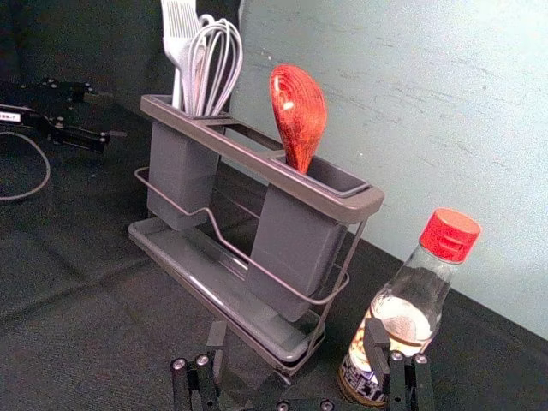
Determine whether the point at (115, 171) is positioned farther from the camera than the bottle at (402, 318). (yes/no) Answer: Yes
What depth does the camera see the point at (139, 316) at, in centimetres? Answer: 29.2 cm
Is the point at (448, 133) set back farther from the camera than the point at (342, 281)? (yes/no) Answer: Yes
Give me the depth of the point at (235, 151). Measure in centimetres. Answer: 25.6 cm
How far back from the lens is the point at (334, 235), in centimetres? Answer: 23.2 cm
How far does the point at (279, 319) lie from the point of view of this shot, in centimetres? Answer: 30.7 cm
